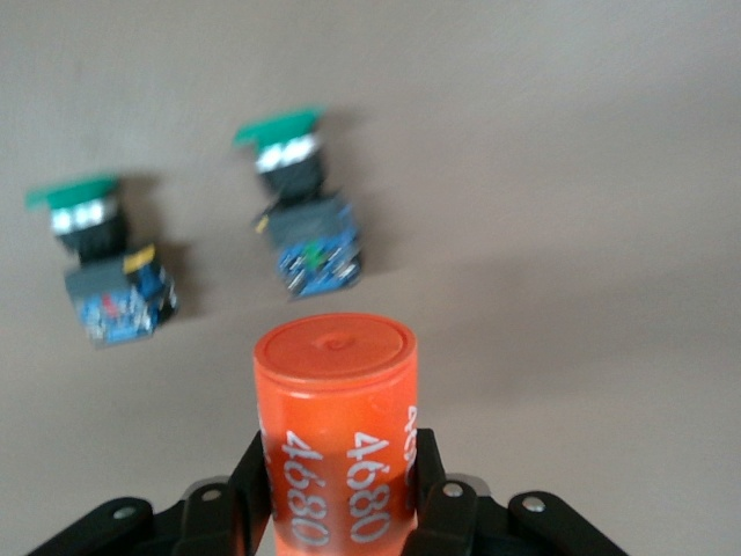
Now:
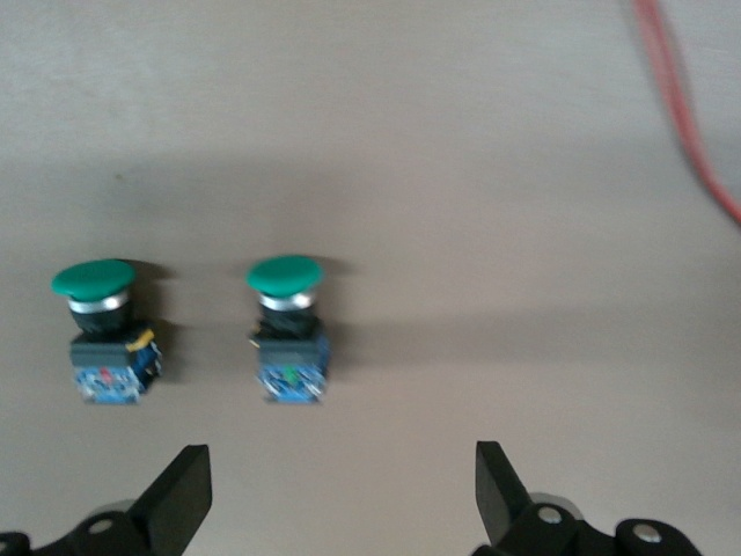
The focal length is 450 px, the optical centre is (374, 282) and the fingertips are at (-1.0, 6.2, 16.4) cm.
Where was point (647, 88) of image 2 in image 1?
out of view
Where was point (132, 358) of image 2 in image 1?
[135, 280]
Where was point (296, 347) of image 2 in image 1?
[311, 213]
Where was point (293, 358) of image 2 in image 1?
[311, 229]
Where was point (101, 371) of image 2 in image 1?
[104, 302]
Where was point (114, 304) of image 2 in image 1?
[100, 216]
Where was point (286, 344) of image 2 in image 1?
[299, 213]
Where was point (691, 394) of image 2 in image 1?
out of view
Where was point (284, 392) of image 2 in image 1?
[309, 281]
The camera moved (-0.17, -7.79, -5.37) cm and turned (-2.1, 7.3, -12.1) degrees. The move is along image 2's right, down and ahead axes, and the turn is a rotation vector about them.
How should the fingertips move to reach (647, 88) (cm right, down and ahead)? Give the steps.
In image 1: out of view, so can't triangulate
Depth ~ 21.4 cm
Right of the camera ~ 13.2 cm
Down from the camera ~ -9.4 cm
From the fingertips = (right, down, depth) - fingertips = (13.2, -9.4, 21.4) - (-1.0, 6.2, 16.4) = (14.2, -15.6, 5.0) cm
Would the fingertips close on that exact spot? no
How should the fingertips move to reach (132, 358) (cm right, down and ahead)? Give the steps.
In image 1: (135, 280)
Lens distortion: small
Without the rotation = (135, 280) rotated by (2.1, -7.3, 12.1) degrees = (63, 202)
Shift in y = 202 - 358 = -156 px
Pixels from centre = 202 - 282 = -80 px
Depth = (focal length * move down - pixels from centre * move ahead) / shift = (450 * (-7.79) - (-80) * (-5.37)) / (-156) = (-3505.5 - 429.6) / (-156) = -3935.1 / (-156) = 25.2 cm
Right of the camera = (x - centre x) * depth / focal length = (132 - 374) * 25.2 / 450 = -13.6 cm
Down from the camera = (y - centre y) * depth / focal length = (358 - 282) * 25.2 / 450 = 4.3 cm
From the fingertips = (right, down, depth) - fingertips = (-13.6, 4.3, 25.2) - (-1.0, 6.2, 16.4) = (-12.6, -1.9, 8.8) cm
Would the fingertips close on that exact spot? no
